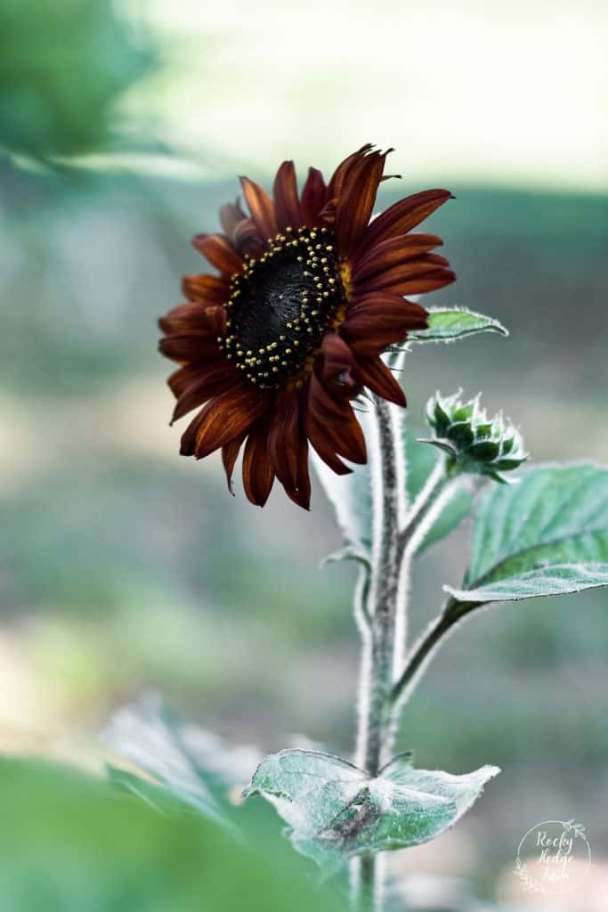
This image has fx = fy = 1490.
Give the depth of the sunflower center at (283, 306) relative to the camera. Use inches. It's roughly 20.6 inches from the lens.
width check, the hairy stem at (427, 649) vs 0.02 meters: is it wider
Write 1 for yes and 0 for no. 0
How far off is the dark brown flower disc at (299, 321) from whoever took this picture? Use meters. Depth: 0.515 meters.
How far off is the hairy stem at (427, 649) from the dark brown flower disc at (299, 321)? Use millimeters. About 130 millimeters.
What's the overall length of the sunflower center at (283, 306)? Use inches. It measures roughly 2.3 inches.
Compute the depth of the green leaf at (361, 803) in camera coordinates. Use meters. Roughly 0.477 meters from the viewpoint.
